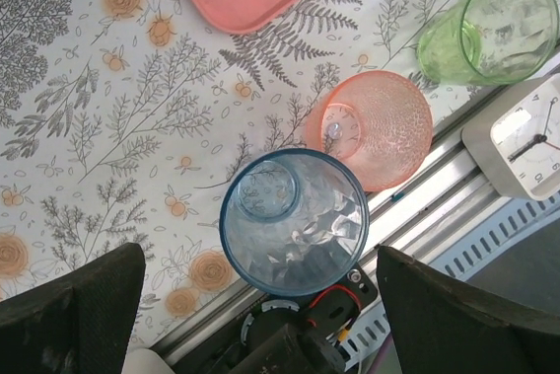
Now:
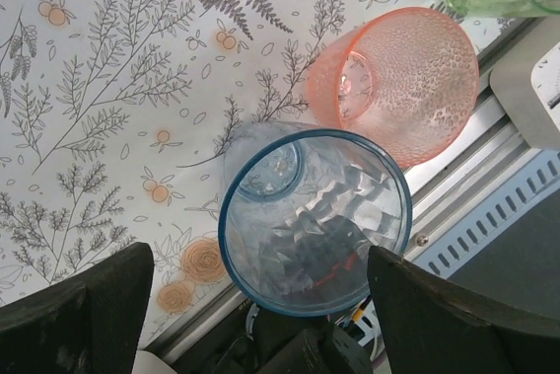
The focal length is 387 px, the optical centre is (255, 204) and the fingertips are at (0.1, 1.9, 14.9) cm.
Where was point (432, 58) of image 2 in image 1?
[401, 111]
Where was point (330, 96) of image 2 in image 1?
[316, 132]
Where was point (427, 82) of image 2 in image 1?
[399, 130]
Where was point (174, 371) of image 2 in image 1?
[173, 372]
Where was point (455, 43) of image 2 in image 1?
[415, 99]
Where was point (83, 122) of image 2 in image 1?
[123, 145]
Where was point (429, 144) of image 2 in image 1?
[395, 176]
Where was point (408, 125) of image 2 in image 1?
[384, 163]
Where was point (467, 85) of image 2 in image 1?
[425, 131]
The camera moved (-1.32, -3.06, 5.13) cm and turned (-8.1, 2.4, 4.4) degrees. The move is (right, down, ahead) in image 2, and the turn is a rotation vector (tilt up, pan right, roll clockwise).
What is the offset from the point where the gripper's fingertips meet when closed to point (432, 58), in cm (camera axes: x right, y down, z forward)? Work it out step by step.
In image 1: (401, 111)
Lens distortion: small
Corrected for the turn = (401, 111) rotated by (8.1, -2.4, -4.4) degrees = (379, 42)
Shift in x = 379 − 432 = -53 px
Pixels from centre = 379 − 255 = 124 px
Depth = (focal length × move right − pixels from centre × move ahead) / shift = (387 × (-1.32) − 124 × 5.13) / (-53) = (-510.84 − 636.12) / (-53) = -1146.96 / (-53) = 21.6 cm
Right of the camera = (x − centre x) × depth / focal length = (432 − 255) × 21.6 / 387 = 9.9 cm
Down from the camera = (y − centre y) × depth / focal length = (58 − 204) × 21.6 / 387 = -8.1 cm
From the fingertips = (right, down, depth) − fingertips = (9.9, -8.1, 21.6) − (0.1, 1.9, 14.9) = (9.8, -10.0, 6.7) cm
Would the fingertips close on that exact spot? no
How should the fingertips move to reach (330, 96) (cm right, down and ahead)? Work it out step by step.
In image 1: (316, 132)
Lens distortion: small
Corrected for the turn = (316, 132) rotated by (8.1, -2.4, -4.4) degrees = (293, 70)
Shift in x = 293 − 330 = -37 px
Pixels from centre = 293 − 255 = 38 px
Depth = (focal length × move right − pixels from centre × move ahead) / shift = (387 × (-1.32) − 38 × 5.13) / (-37) = (-510.84 − 194.94) / (-37) = -705.78 / (-37) = 19.1 cm
Right of the camera = (x − centre x) × depth / focal length = (330 − 255) × 19.1 / 387 = 3.7 cm
Down from the camera = (y − centre y) × depth / focal length = (96 − 204) × 19.1 / 387 = -5.3 cm
From the fingertips = (right, down, depth) − fingertips = (3.7, -5.3, 19.1) − (0.1, 1.9, 14.9) = (3.6, -7.2, 4.2) cm
Would the fingertips close on that exact spot? no
